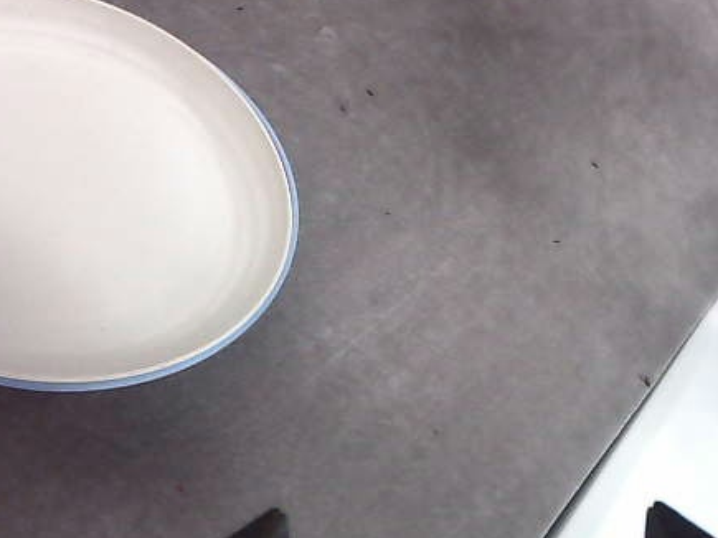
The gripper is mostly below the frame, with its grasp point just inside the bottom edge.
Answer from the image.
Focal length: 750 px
Input: Fingertips to the round matte white plate at (114, 210): how far? No need to be exact.
Output: 11 inches
